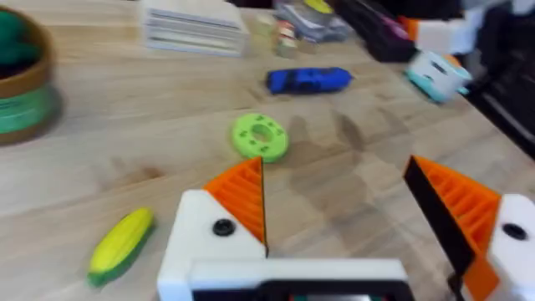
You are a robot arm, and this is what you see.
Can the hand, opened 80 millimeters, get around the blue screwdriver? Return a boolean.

True

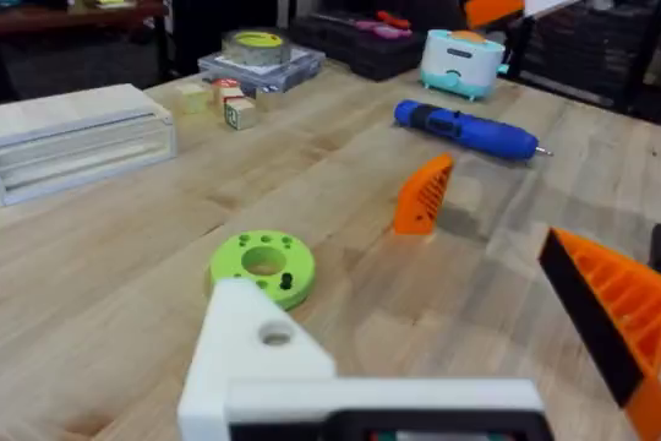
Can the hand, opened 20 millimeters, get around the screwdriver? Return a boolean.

False

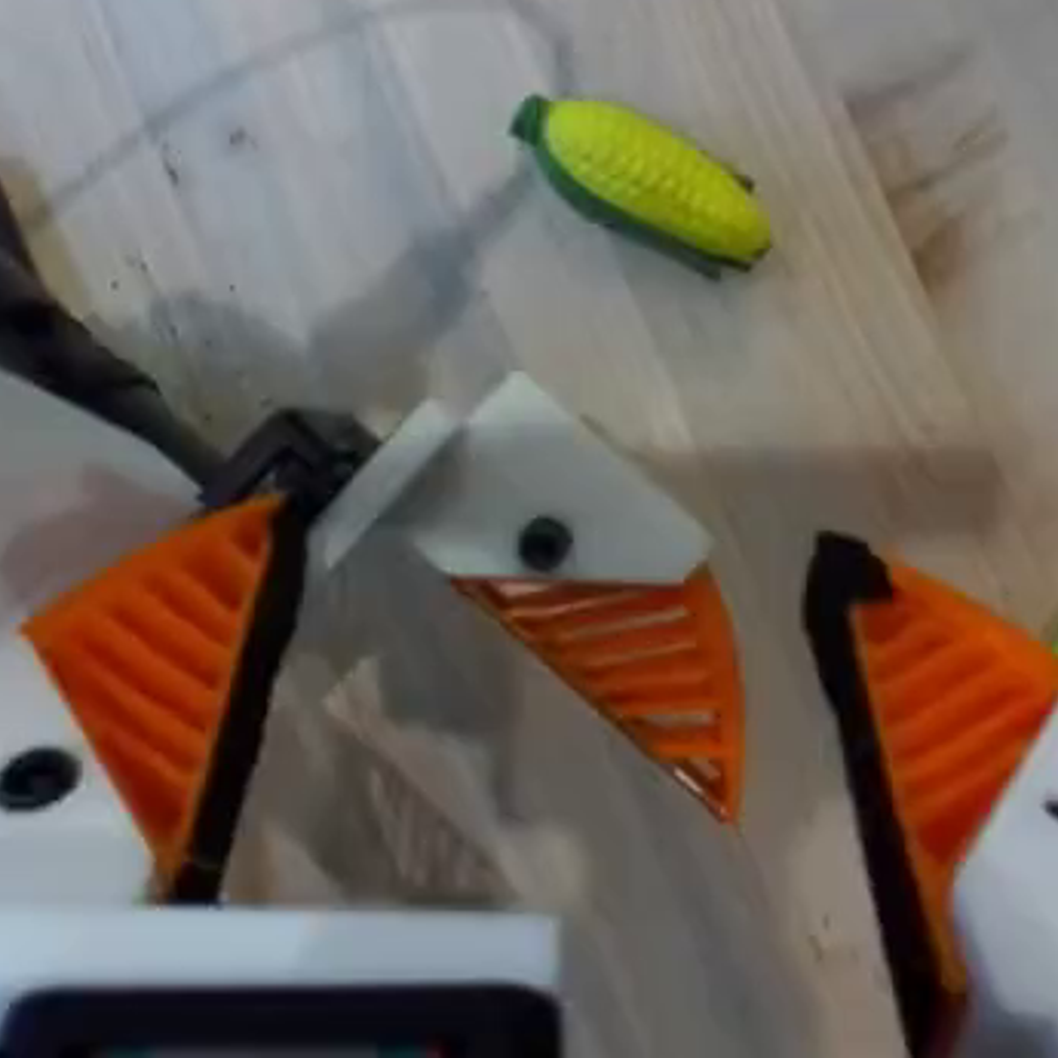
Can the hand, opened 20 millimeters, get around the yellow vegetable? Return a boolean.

False

